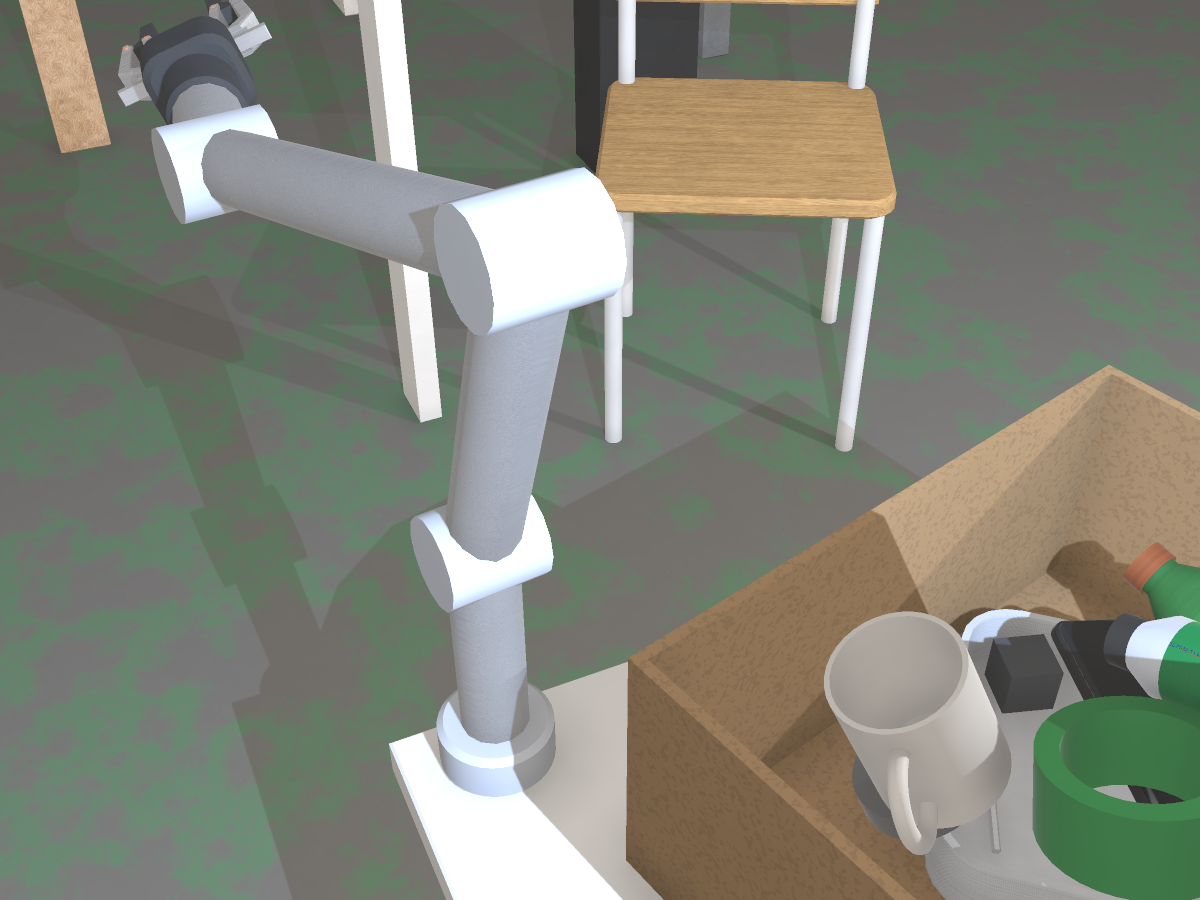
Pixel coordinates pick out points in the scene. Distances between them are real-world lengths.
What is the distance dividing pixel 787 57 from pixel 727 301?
117.8cm

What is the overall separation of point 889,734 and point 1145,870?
131 mm

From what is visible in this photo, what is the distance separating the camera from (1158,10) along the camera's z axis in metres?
3.722

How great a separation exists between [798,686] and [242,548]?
1421 millimetres

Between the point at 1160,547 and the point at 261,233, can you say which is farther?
the point at 261,233

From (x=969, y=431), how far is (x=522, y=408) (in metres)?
1.794

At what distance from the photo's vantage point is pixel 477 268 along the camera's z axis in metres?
0.521

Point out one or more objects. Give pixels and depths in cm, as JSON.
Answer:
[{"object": "bottle", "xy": [1158, 655], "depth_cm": 70.8}, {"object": "block", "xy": [1023, 673], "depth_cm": 84.1}]

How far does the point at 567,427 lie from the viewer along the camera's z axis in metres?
2.287

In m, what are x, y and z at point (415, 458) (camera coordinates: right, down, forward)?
(-0.301, 0.014, 2.225)

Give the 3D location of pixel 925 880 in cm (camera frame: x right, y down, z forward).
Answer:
(18.4, 24.3, 76.9)

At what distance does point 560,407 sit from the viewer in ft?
7.647

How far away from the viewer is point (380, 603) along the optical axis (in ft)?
6.451

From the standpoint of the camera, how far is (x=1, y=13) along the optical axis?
3755 millimetres

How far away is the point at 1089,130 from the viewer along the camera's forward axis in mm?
3150

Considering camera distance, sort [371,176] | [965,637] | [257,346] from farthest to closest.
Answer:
[257,346] > [965,637] > [371,176]

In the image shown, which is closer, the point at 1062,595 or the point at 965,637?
the point at 965,637

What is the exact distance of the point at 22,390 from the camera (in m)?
2.379
